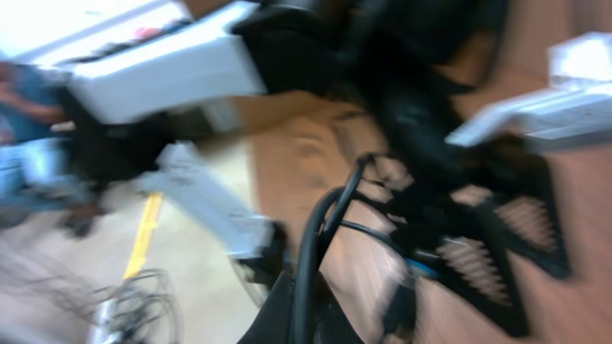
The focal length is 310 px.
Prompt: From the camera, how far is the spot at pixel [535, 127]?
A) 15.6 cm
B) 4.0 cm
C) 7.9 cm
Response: A)

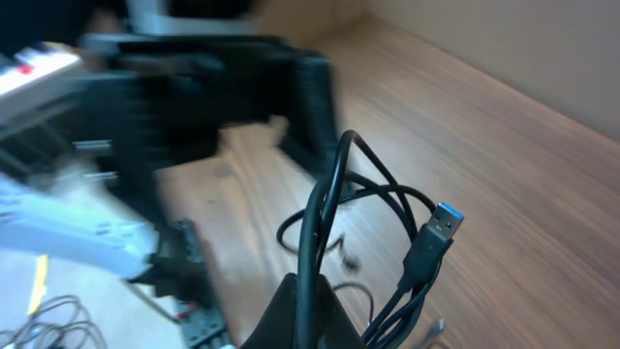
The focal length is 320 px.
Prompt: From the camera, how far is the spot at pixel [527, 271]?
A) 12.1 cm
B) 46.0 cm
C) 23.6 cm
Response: B)

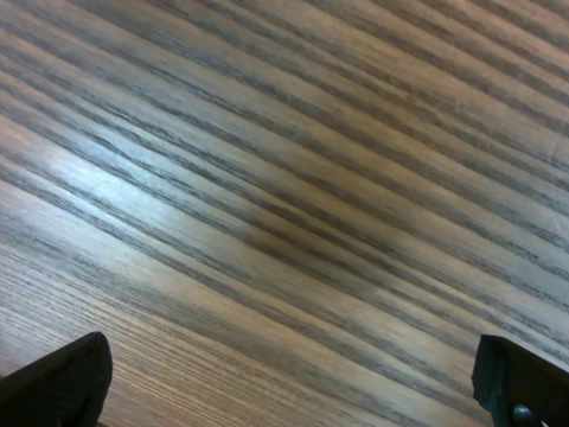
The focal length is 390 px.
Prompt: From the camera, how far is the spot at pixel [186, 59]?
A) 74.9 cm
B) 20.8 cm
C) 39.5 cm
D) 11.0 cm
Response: D)

